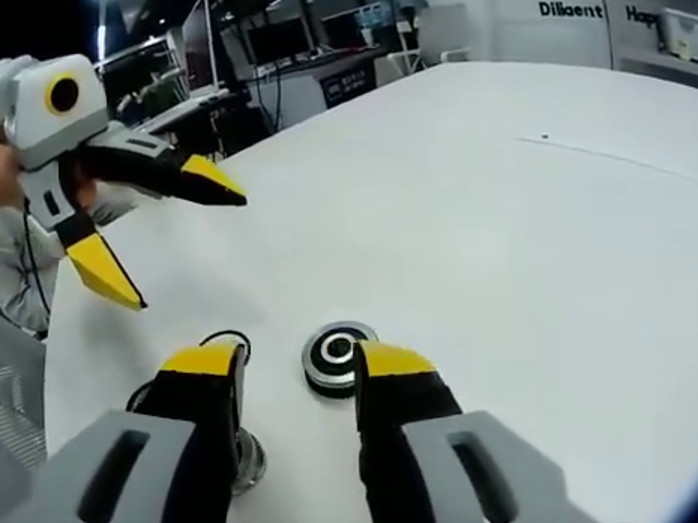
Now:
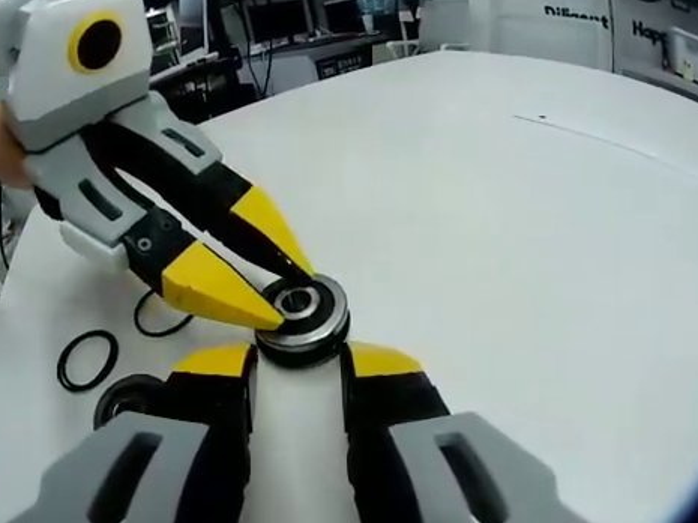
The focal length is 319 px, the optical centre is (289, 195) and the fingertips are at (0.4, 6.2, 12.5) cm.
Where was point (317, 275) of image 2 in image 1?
[352, 325]
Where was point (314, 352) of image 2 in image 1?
[346, 389]
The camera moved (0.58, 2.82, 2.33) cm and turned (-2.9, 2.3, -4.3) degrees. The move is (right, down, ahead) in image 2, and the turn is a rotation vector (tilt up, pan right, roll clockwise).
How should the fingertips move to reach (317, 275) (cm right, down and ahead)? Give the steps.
Match in image 1: (352, 325)
Lens distortion: too large to triangulate
Estimated depth ≈ 13.9 cm
Right of the camera = (x − centre x) × depth ÷ focal length = (317 − 289) × 13.9 ÷ 319 = 1.2 cm
Down from the camera = (y − centre y) × depth ÷ focal length = (275 − 195) × 13.9 ÷ 319 = 3.5 cm
From the fingertips = (right, down, depth) − fingertips = (1.2, 3.5, 13.9) − (0.4, 6.2, 12.5) = (0.8, -2.7, 1.4) cm
Would the fingertips close on that exact spot? no
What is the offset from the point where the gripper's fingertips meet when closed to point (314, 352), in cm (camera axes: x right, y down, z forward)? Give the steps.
Match in image 1: (346, 389)
Lens distortion: too large to triangulate
Estimated depth ≈ 11.4 cm
Right of the camera ≈ 1.0 cm
Down from the camera ≈ 6.1 cm
From the fingertips = (right, down, depth) − fingertips = (1.0, 6.1, 11.4) − (0.4, 6.2, 12.5) = (0.6, -0.1, -1.1) cm
Would the fingertips close on that exact spot? yes
